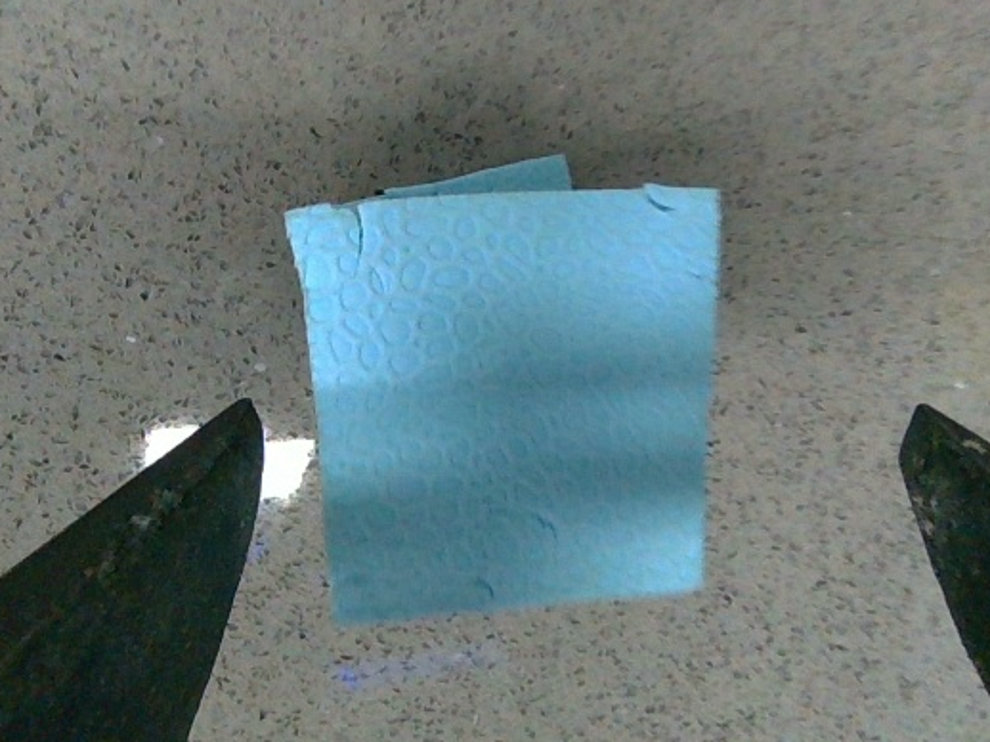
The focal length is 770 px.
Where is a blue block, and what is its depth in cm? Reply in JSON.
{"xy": [513, 341], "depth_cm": 10.5}
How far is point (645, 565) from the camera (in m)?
0.11
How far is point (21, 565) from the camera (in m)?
0.07
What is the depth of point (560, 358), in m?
0.11
